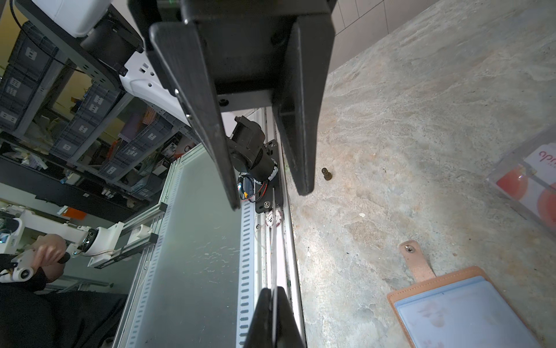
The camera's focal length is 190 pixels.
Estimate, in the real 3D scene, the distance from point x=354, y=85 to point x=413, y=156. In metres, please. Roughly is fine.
0.24 m
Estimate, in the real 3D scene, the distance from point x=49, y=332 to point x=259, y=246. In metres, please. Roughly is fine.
0.80 m
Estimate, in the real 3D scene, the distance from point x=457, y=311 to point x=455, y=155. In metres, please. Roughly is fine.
0.20 m
